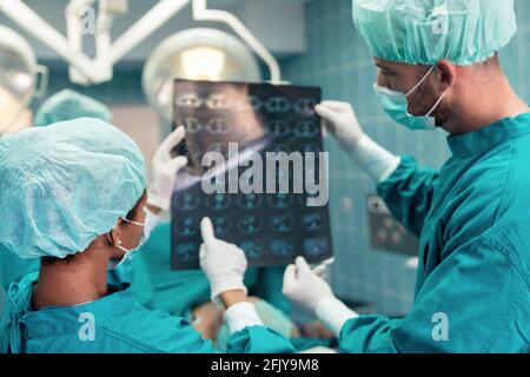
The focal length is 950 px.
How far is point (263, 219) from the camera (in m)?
2.21
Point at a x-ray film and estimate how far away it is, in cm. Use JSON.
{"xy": [240, 151], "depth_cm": 218.3}
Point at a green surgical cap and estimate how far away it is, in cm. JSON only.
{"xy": [70, 108], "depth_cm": 276.1}
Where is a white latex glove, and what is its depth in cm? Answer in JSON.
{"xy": [165, 171], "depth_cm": 216.9}
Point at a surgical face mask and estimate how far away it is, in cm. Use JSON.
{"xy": [402, 106], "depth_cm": 210.6}
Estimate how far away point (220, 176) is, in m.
2.16
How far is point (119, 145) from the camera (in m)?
1.81
